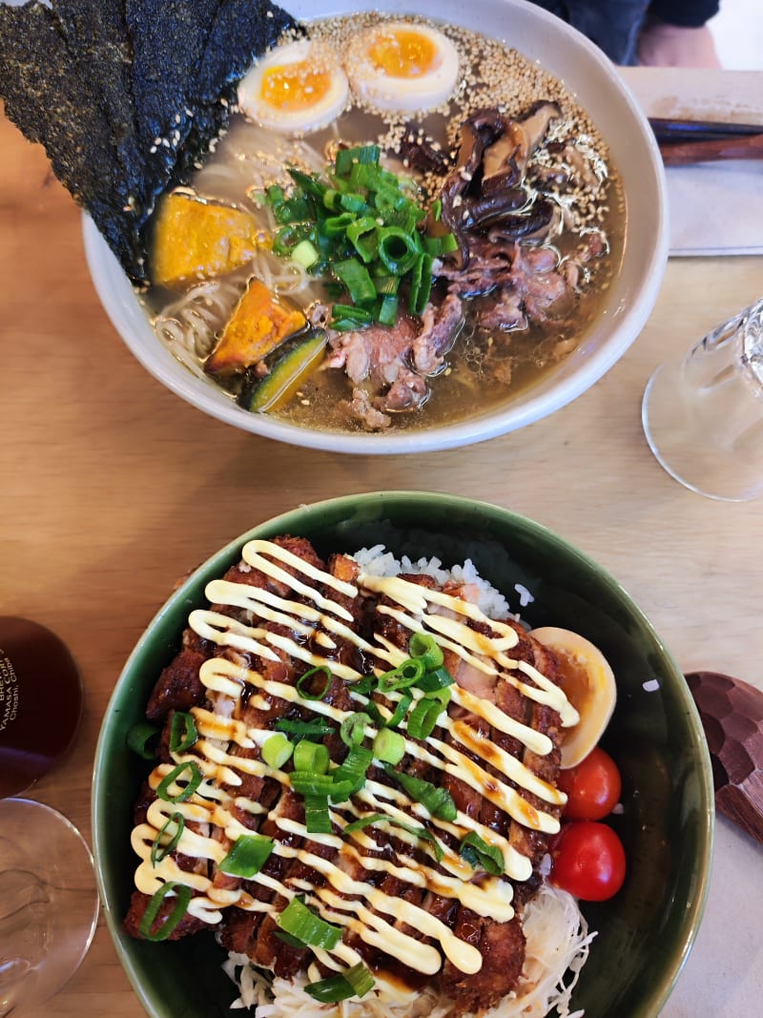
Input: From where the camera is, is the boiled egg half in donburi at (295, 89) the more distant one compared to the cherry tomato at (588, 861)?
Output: Yes.
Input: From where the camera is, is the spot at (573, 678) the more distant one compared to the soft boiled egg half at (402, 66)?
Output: No.
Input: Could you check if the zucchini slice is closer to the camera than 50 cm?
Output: Yes.
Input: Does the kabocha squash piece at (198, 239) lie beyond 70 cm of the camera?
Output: No.
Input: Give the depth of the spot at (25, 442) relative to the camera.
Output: Around 36.0 cm.
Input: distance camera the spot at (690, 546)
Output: About 35.1 cm.
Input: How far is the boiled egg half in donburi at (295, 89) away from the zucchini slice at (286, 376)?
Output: Around 13.5 cm.
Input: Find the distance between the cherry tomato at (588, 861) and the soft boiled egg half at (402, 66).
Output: Around 32.0 cm, point to point.
